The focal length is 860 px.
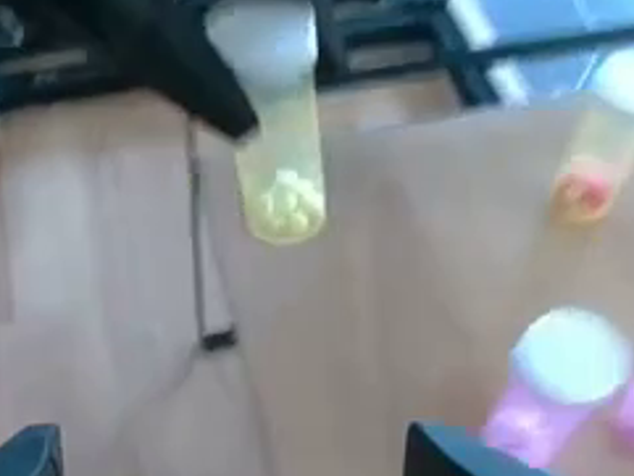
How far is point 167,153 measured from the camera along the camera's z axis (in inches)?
21.80

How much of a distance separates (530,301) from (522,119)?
9.0cm

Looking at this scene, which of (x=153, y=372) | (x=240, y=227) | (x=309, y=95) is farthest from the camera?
(x=153, y=372)

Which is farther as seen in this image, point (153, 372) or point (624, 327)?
point (153, 372)

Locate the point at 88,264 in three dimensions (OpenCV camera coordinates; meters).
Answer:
(-0.136, 0.015, 0.496)

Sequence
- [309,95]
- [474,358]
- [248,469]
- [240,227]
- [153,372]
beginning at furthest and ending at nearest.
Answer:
[153,372]
[248,469]
[240,227]
[474,358]
[309,95]

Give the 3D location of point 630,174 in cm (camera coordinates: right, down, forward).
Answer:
(11.1, -2.2, 33.7)

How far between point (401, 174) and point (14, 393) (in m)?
0.239

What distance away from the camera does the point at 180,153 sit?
21.83 inches

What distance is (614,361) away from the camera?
237 mm

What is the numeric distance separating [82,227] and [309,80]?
1.151ft

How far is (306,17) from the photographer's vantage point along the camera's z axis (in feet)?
0.636

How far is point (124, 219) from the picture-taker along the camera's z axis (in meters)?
0.518

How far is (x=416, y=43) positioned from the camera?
627 mm

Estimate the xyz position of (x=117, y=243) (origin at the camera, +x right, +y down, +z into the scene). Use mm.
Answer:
(-121, 3, 506)

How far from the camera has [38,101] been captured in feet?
1.871

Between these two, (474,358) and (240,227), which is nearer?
(474,358)

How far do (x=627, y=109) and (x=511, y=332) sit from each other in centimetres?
8.2

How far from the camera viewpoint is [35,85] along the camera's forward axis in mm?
565

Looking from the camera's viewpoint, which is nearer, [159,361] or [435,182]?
[435,182]

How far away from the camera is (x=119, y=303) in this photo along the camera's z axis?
48.1cm

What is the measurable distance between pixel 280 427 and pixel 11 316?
9.70 inches

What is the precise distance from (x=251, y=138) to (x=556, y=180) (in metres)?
0.182
